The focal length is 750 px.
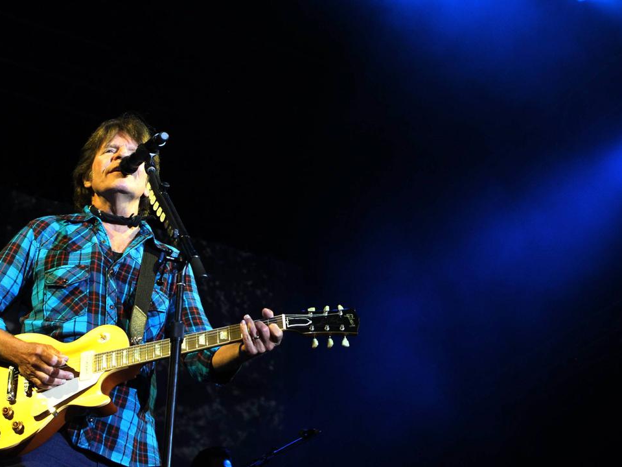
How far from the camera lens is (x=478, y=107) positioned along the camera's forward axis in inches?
247

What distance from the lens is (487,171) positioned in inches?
273

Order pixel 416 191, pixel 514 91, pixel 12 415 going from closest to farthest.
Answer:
1. pixel 12 415
2. pixel 514 91
3. pixel 416 191

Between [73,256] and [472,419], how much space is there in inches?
221

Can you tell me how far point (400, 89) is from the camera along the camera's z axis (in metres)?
6.13

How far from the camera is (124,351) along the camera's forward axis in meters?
2.86

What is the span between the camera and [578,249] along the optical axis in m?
7.03

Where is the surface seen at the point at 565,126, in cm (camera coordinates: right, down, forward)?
(220, -93, 640)

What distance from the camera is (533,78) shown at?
5.98 meters

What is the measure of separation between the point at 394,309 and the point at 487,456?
1.77 m

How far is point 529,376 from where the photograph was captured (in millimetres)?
7367

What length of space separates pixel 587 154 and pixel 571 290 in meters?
1.43

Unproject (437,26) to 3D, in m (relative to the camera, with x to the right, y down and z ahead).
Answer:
(0.95, -1.56, 5.58)

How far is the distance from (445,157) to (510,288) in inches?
65.1

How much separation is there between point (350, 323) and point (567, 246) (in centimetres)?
460

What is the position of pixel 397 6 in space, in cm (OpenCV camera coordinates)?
(63, -165, 541)

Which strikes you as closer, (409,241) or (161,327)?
(161,327)

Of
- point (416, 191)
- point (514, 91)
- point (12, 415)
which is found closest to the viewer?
point (12, 415)

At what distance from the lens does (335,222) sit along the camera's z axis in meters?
7.77

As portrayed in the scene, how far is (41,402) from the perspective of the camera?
2698 millimetres

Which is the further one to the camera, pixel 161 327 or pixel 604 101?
pixel 604 101

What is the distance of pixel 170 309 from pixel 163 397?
150 inches
